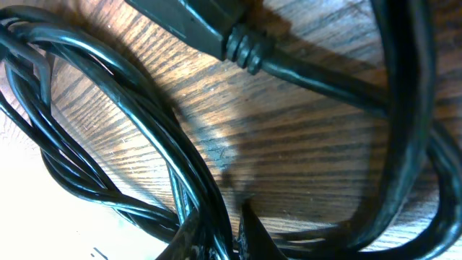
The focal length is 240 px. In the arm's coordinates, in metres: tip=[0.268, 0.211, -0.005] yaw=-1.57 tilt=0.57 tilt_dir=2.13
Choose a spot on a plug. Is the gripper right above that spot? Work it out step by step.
Plug: pixel (201, 21)
Going straight down, the gripper lands at: (234, 204)
Error right in the picture ≈ -0.003 m
Error up in the picture ≈ 0.075 m
Picture right, in the arm's axes = (cos(yaw), sin(yaw)) = (cos(-1.57), sin(-1.57)) = (0.001, -1.000)
Picture up, in the arm's axes = (-sin(yaw), cos(yaw)) = (1.000, 0.001)
Move = error right × picture right + error up × picture up = -0.003 × (0.001, -1.000) + 0.075 × (1.000, 0.001) = (0.075, 0.003) m
Goal = tip + move = (0.268, 0.211) + (0.075, 0.003) = (0.343, 0.214) m
Length of the move = √(0.075² + 0.003²) = 0.075 m
Lined up (within 0.02 m)? 0.075 ≥ 0.02, so no
